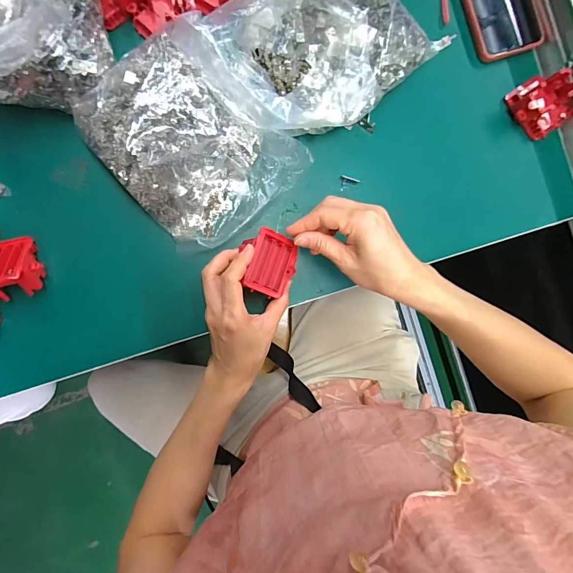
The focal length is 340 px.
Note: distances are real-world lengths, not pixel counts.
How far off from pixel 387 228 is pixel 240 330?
0.164 metres

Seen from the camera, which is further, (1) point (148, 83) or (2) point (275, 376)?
(2) point (275, 376)

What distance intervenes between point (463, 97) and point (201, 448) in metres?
0.509

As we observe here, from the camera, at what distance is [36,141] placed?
1.188ft

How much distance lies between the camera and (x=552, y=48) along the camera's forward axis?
0.425 m

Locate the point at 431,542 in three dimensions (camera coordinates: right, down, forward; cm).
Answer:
(8.3, 14.9, 21.5)

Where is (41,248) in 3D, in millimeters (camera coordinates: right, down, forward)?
(-281, -44, 369)

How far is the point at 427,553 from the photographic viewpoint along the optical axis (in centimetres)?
21.3

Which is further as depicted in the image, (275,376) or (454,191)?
(275,376)

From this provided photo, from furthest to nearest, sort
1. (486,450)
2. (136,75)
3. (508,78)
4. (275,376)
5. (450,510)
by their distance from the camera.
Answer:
1. (275,376)
2. (508,78)
3. (136,75)
4. (486,450)
5. (450,510)

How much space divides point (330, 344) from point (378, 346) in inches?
2.78

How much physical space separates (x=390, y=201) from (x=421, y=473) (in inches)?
12.92

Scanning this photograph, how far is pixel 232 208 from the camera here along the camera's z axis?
39.5cm

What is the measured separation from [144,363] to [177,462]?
0.972ft

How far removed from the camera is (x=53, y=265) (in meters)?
0.373

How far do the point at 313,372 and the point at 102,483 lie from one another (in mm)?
1037

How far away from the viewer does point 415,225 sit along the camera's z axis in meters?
0.486

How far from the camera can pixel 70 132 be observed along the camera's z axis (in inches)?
14.23

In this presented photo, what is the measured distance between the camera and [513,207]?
18.26 inches

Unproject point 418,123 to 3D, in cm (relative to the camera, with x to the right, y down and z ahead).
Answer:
(16.2, -20.5, 44.0)

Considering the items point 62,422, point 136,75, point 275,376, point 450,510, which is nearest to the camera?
point 450,510

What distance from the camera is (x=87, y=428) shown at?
1112mm

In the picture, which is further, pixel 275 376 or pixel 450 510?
pixel 275 376
